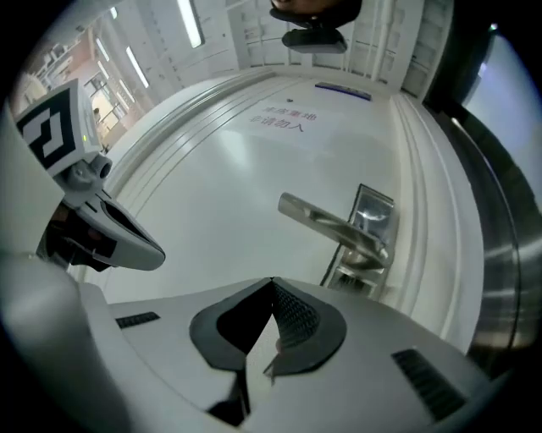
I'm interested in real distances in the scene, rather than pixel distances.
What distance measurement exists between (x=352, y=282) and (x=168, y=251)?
0.285 meters

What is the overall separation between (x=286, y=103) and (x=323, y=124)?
0.648 ft

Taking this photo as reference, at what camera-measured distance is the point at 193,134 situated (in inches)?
14.43

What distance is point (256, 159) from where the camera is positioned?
0.249 metres

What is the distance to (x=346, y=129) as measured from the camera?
25.9 centimetres

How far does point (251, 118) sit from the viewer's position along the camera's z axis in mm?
337

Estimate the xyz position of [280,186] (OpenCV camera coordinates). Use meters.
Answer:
(0.015, -0.048, 0.211)

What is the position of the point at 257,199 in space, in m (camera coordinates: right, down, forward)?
(-0.024, -0.027, 0.207)

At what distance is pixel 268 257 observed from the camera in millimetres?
165

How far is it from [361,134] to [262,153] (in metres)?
0.250

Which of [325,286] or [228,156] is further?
[228,156]

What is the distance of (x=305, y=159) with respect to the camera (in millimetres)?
230

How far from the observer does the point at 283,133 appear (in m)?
0.277

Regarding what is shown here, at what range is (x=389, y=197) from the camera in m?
0.165

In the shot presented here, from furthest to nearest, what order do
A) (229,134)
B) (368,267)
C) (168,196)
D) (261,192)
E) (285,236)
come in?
(229,134) → (168,196) → (261,192) → (285,236) → (368,267)

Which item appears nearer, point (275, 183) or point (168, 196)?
point (275, 183)

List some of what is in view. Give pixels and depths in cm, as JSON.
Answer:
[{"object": "handle", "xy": [326, 222], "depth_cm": 10.9}, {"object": "metal plate", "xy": [377, 211], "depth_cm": 16.0}, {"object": "door", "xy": [212, 170], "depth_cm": 25.5}]

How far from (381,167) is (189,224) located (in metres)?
0.378
